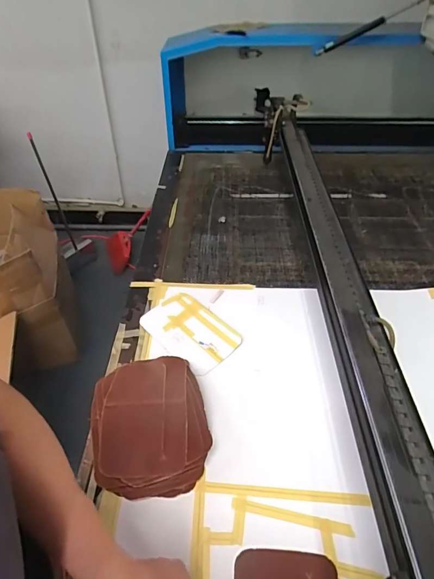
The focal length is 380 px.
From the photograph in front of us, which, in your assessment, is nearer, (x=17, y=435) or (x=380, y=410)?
(x=17, y=435)

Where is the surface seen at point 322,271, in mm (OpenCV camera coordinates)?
(189, -33, 679)

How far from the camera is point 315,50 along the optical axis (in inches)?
42.27

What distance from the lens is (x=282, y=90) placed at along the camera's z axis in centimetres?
124.7

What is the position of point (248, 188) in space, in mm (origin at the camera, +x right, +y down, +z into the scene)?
(98, -313, 1156)

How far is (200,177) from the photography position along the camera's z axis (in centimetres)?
125.6

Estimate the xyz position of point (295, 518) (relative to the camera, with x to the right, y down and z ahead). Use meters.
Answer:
(0.108, 0.318, 0.543)

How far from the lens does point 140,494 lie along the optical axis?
54.5 centimetres

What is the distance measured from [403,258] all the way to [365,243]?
96mm

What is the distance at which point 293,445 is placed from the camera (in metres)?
0.62

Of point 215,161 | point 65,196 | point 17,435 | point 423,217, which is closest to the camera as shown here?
point 17,435

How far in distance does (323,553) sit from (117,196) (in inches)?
72.32

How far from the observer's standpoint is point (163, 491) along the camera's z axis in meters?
0.55

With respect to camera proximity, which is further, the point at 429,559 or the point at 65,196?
the point at 65,196

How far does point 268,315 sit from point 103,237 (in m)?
1.42

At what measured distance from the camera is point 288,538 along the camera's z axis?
0.53 metres

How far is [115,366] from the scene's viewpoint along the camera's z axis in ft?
2.35

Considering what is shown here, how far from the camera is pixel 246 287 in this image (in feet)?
2.81

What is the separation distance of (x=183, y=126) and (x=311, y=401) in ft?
3.31

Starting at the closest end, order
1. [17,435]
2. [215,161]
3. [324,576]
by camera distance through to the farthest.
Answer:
[17,435] < [324,576] < [215,161]

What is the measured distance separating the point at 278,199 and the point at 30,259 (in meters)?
0.81

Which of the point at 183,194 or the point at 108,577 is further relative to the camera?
the point at 183,194

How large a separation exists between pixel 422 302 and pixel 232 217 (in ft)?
1.68
